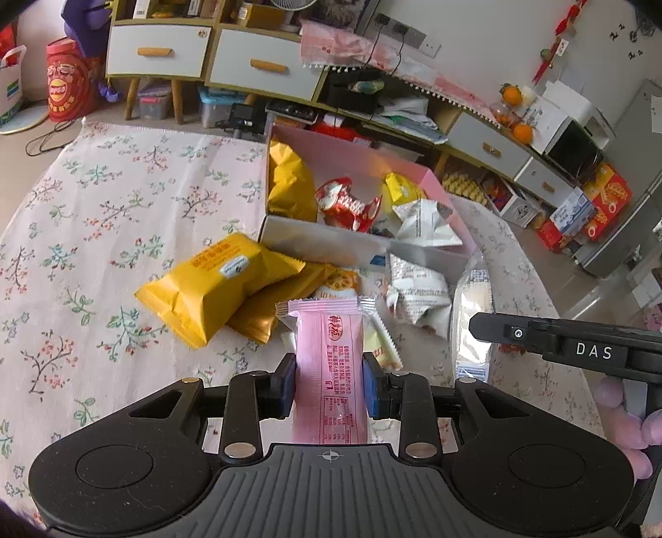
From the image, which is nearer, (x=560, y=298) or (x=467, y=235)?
(x=467, y=235)

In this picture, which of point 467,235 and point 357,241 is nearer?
point 357,241

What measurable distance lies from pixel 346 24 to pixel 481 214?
3.106 feet

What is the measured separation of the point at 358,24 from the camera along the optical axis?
0.859 meters

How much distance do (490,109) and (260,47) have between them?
1023mm

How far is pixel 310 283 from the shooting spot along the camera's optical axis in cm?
24.7

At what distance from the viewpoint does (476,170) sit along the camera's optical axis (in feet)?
4.684

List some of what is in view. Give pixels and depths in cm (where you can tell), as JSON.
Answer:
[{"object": "red wrapper", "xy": [345, 205], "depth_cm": 27.7}, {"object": "pink snack bar", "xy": [331, 364], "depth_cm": 13.3}, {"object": "white packet", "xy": [425, 224], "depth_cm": 32.3}, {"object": "red bucket", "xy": [66, 79]}, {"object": "pink-lined box", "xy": [418, 174], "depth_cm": 43.5}]

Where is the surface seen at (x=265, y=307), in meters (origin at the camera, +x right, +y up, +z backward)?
(-0.050, -0.016, -0.224)

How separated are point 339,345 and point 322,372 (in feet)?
0.047

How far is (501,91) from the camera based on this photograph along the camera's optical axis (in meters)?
1.079

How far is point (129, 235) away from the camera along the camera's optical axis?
23.3 cm

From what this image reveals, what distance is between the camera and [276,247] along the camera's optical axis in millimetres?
261

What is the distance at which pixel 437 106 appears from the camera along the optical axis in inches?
40.84

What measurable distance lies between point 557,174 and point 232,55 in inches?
60.45

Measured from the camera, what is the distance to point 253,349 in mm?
217

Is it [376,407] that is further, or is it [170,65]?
[170,65]

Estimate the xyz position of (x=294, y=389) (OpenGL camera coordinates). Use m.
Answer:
(-0.016, -0.044, -0.126)
